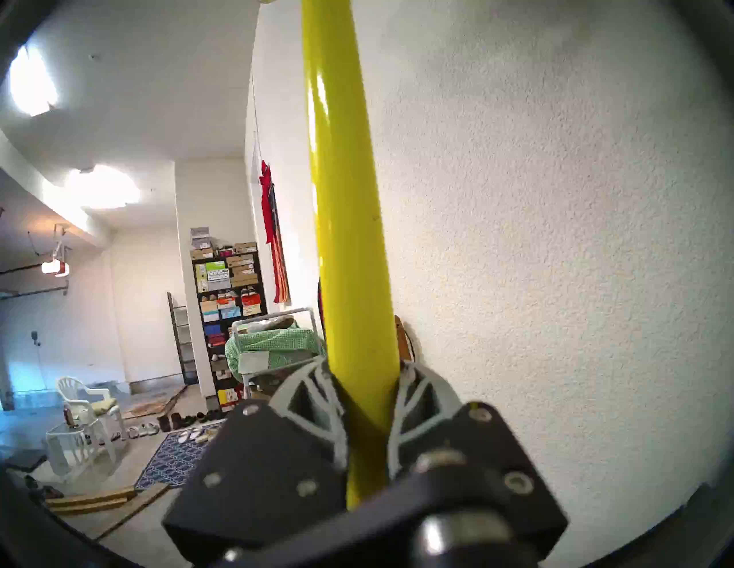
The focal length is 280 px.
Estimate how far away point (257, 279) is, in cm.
323.4
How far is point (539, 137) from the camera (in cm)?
24.6
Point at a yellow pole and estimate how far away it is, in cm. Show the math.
Location: (355, 280)
Edge pixels: (319, 255), (384, 246)
Size in the image = √((384 − 319)² + (255 − 246)²) = 66 px
Physical size ≈ 2.3 cm
Depth = focal length × physical size ÷ size in the image = 280 × 2.3 ÷ 66 = 9.8 cm
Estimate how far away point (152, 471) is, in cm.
181.0
